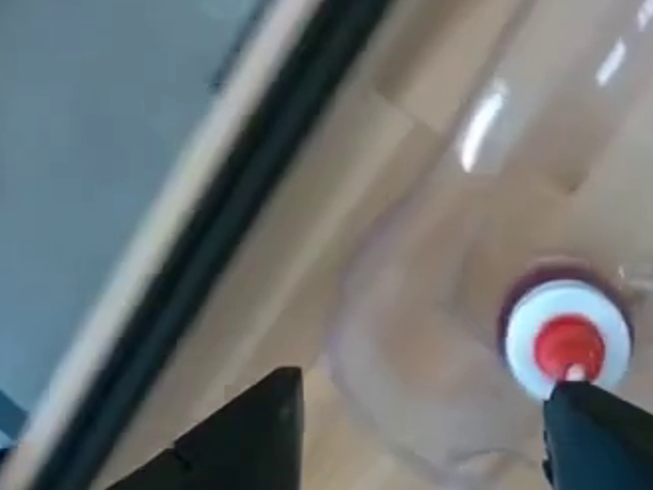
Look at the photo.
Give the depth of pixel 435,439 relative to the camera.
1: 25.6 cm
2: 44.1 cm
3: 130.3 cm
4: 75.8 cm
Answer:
1: 25.6 cm
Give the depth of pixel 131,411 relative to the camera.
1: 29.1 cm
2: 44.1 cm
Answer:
1: 29.1 cm
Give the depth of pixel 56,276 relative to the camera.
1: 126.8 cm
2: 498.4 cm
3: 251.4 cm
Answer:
1: 126.8 cm
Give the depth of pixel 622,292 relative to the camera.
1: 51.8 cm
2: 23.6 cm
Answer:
2: 23.6 cm
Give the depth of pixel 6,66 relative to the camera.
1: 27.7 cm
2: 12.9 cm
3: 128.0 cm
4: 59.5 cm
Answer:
3: 128.0 cm
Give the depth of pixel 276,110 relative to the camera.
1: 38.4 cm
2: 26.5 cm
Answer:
2: 26.5 cm
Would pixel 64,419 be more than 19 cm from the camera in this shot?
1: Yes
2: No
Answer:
1: Yes
